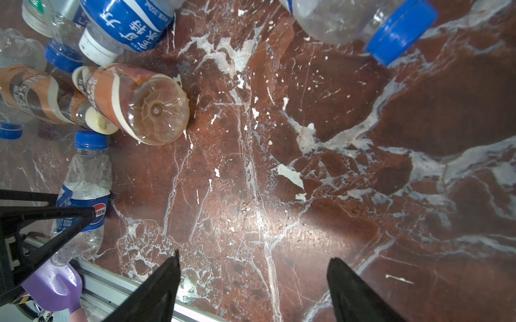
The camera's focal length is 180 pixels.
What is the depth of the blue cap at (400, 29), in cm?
10.1
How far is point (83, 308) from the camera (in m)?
0.284
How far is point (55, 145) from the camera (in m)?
0.299
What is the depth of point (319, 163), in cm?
14.9
